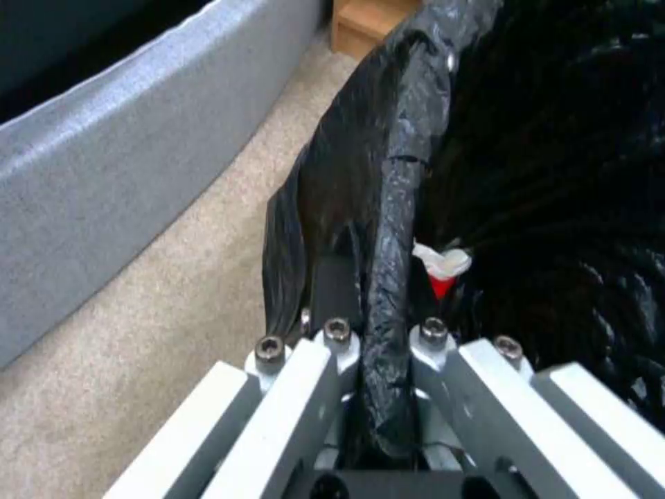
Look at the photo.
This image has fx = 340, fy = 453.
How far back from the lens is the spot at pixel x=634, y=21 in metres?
0.155 meters.
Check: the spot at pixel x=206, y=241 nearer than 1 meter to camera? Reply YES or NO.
YES.
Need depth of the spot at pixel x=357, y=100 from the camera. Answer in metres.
0.140 meters.
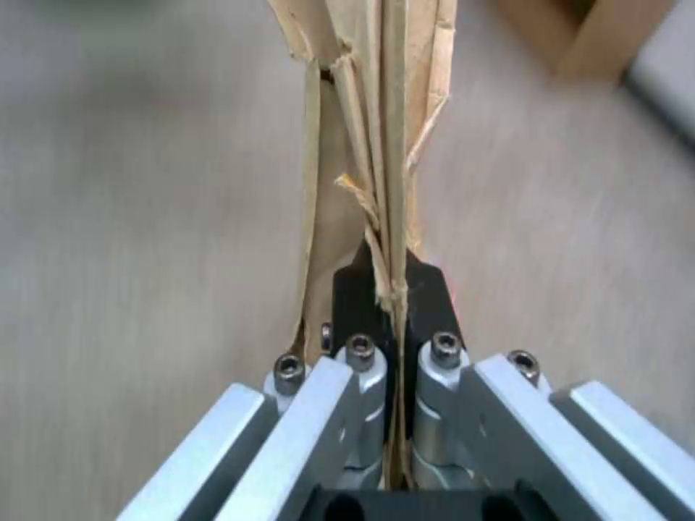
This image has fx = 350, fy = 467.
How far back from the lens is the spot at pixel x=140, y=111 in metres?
0.342 meters.
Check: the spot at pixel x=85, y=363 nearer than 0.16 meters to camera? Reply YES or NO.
NO.
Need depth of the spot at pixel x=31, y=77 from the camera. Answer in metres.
0.322 meters.
